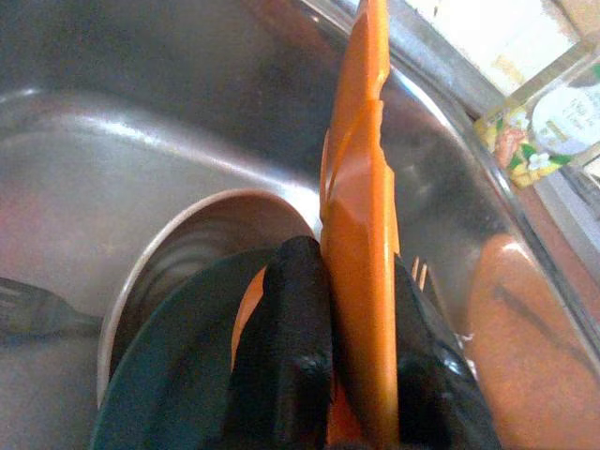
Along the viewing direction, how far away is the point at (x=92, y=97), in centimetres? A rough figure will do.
Depth: 24 centimetres.
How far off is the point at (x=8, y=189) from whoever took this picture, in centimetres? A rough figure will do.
The point at (x=8, y=189) sits about 21 centimetres away.
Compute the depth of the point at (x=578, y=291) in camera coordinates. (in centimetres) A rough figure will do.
About 28 centimetres from the camera.
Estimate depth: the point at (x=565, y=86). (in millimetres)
Its depth is about 318 millimetres.
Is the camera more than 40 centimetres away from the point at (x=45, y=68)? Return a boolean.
false
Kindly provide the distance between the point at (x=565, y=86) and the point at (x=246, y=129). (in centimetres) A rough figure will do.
Roughly 27 centimetres.
